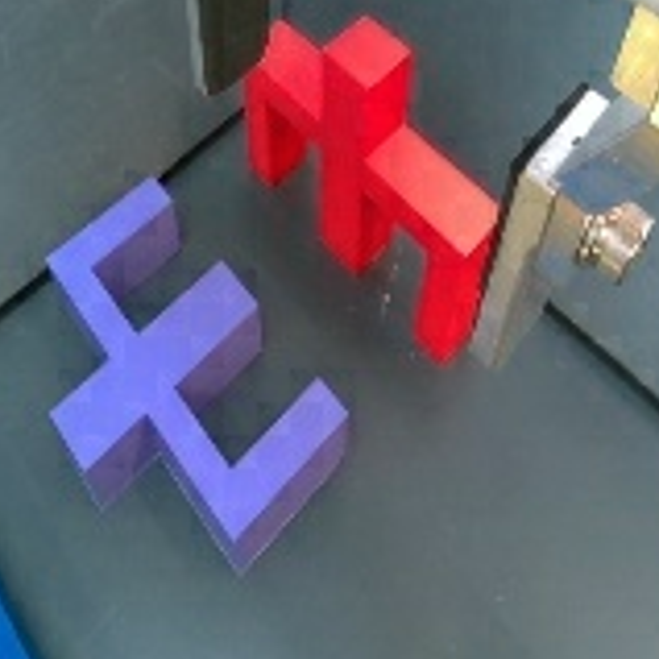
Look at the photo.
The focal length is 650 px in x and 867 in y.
| the point at (569,238) or the point at (300,93) farther away | The point at (300,93). |
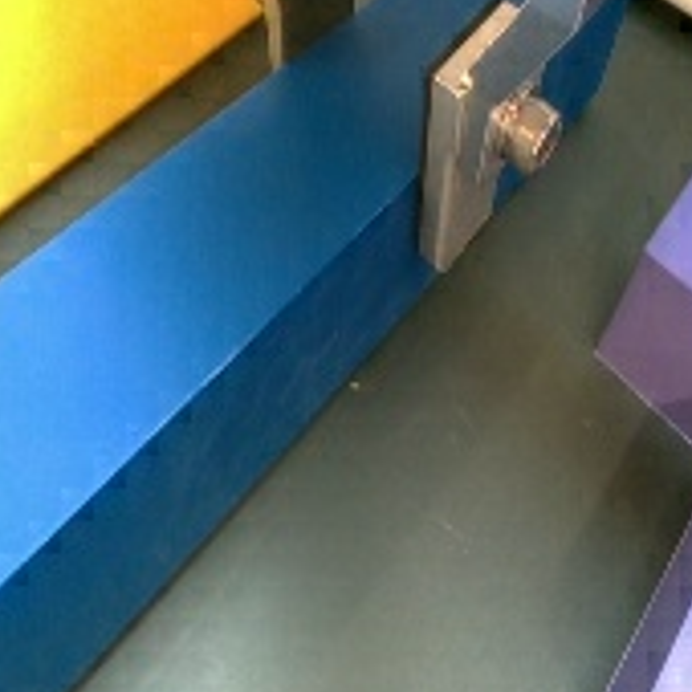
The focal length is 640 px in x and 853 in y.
| the point at (242,295) or the point at (413,128) farther away | The point at (413,128). |
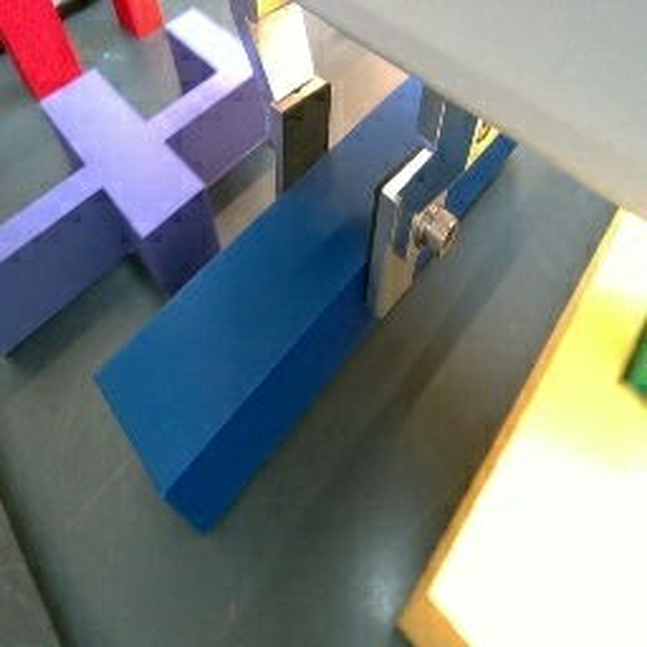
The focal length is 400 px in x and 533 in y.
| the point at (486,519) or the point at (448,266) farther away | The point at (448,266). |
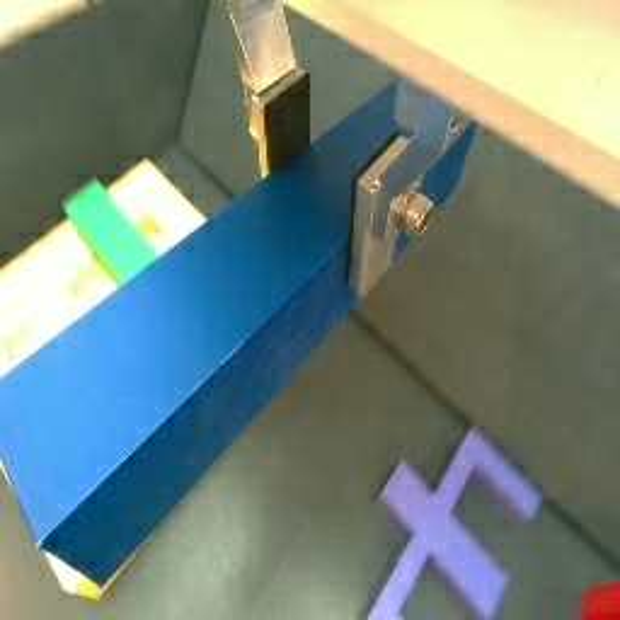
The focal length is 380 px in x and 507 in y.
| the point at (451,313) or the point at (71,337) farther away | The point at (451,313). |
